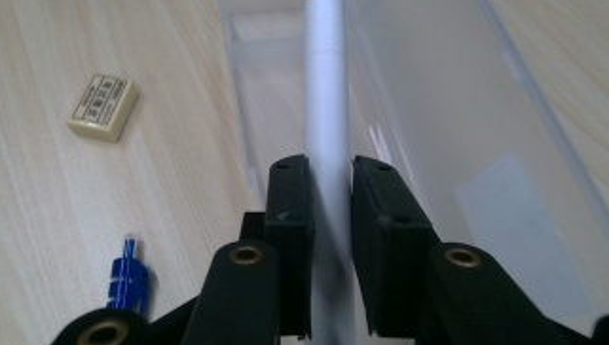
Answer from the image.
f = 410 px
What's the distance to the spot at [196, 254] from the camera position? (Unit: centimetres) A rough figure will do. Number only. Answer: 18
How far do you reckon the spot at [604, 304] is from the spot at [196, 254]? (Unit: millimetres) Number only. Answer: 148
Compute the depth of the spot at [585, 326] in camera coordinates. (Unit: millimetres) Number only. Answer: 124
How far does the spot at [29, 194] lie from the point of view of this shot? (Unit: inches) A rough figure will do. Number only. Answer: 7
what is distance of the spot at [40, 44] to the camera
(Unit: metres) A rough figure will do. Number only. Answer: 0.22
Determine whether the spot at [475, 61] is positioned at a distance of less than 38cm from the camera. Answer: Yes
